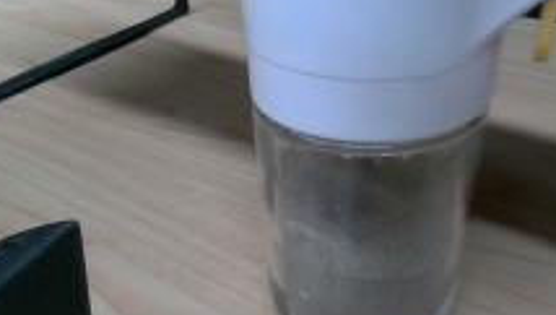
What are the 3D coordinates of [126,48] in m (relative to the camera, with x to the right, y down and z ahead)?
(-0.082, -0.059, 0.317)

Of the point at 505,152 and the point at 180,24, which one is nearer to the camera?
the point at 505,152

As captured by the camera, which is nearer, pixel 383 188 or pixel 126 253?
pixel 383 188

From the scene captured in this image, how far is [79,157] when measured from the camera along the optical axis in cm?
22.9

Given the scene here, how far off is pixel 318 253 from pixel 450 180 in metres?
0.032

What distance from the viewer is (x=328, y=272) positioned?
0.122m

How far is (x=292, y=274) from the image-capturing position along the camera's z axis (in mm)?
130

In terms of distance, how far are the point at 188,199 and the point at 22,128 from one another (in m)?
0.097

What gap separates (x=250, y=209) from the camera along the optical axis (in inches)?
7.69

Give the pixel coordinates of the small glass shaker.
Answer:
[370, 212]

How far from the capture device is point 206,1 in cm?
37.4

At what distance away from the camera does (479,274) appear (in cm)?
16.2

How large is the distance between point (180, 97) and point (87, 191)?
0.239 ft

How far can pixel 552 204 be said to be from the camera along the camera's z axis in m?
0.186

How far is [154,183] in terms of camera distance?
0.212 metres

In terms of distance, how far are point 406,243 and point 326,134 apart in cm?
3.2

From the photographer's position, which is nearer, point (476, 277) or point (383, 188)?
point (383, 188)

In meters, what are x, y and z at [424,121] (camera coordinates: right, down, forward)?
(0.026, -0.006, 0.101)
